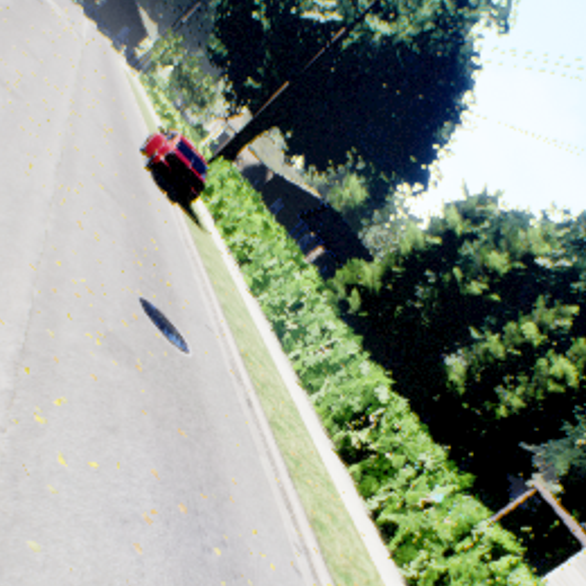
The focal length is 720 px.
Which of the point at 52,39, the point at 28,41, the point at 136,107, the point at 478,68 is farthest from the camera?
the point at 478,68

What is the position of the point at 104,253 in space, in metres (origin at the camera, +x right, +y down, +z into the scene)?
(-2.91, -0.54, 11.16)

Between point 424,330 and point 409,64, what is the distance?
2460cm

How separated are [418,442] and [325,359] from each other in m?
4.08

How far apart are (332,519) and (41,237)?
563cm

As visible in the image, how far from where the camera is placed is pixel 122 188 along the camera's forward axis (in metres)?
17.6

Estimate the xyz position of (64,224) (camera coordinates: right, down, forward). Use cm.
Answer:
(-328, -91, 1040)

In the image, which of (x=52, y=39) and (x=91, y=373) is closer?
(x=91, y=373)

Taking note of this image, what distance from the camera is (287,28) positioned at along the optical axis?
174ft

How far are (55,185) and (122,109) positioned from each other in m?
25.8

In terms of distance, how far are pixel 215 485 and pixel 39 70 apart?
16218 mm

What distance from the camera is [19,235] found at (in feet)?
27.2

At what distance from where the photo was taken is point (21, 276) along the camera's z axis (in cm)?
736

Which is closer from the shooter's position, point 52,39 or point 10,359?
point 10,359

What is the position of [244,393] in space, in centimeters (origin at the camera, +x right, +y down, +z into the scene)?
(-86, 178, 1231)

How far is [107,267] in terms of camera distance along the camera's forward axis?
10.6 meters

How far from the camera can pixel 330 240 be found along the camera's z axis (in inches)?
2094

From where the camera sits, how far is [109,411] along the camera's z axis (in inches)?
260

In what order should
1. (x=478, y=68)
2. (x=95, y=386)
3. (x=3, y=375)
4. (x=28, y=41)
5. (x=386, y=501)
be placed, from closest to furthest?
1. (x=3, y=375)
2. (x=95, y=386)
3. (x=386, y=501)
4. (x=28, y=41)
5. (x=478, y=68)

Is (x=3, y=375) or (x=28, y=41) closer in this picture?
(x=3, y=375)

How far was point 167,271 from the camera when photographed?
47.9ft

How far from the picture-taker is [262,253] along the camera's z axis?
1004 inches

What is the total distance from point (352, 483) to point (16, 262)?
868cm
